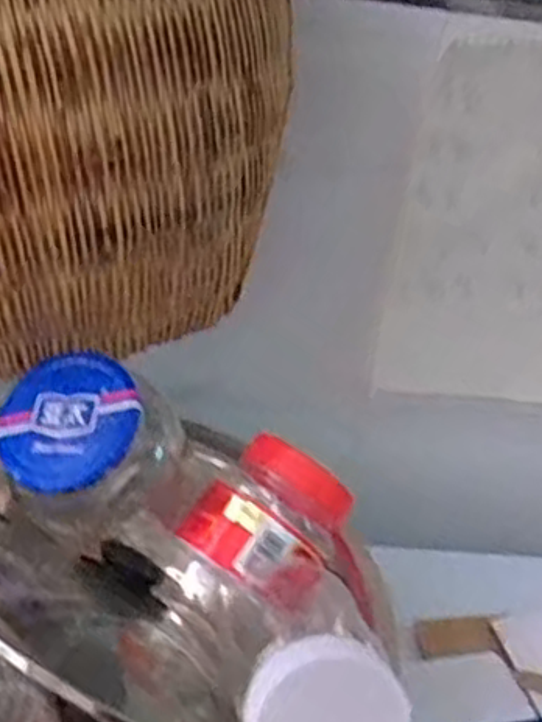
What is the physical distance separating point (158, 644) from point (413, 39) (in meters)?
0.406

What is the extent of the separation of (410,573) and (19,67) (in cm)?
51.8

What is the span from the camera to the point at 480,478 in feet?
2.571

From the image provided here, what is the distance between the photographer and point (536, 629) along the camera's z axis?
759 mm

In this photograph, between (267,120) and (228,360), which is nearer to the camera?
(267,120)

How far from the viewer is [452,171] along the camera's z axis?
647 mm

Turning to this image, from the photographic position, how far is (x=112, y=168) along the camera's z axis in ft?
1.498

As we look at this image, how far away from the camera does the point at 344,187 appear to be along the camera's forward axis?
0.652 m

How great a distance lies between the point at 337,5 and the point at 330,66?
41mm

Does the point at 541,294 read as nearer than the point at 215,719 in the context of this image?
No

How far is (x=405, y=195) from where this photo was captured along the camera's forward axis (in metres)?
0.655

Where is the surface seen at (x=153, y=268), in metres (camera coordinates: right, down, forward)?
(-0.066, -0.052, 0.509)

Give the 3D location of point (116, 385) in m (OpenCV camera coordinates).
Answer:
(-0.087, 0.013, 0.509)

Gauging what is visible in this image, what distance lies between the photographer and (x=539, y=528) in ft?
2.657

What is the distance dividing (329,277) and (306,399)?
0.351 ft

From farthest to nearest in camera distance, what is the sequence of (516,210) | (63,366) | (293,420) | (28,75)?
(293,420), (516,210), (63,366), (28,75)

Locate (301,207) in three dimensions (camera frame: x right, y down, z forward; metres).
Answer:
(0.022, -0.112, 0.662)

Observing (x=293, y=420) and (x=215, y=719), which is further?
(x=293, y=420)

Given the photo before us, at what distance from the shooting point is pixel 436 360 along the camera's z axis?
2.385ft

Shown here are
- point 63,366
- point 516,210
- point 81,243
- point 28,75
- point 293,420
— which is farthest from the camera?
point 293,420

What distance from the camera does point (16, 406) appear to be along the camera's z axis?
0.514m

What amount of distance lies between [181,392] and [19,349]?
0.230 meters

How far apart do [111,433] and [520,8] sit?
39.1cm
